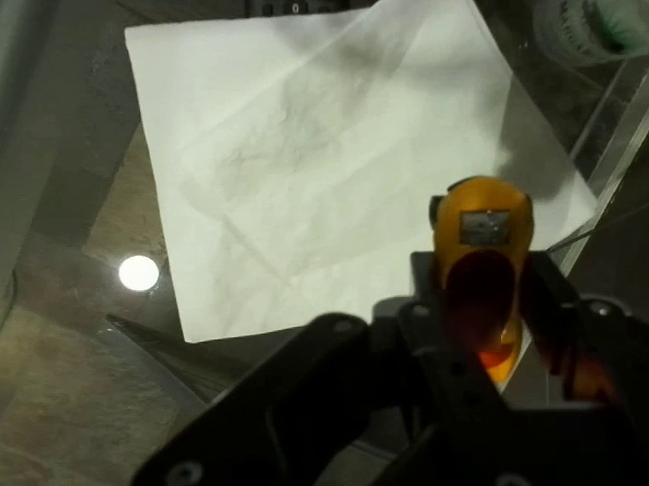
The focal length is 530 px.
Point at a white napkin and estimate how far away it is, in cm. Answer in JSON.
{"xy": [321, 116], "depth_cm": 26.6}
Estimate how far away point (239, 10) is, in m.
0.265
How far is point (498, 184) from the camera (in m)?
0.161
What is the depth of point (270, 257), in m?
0.292
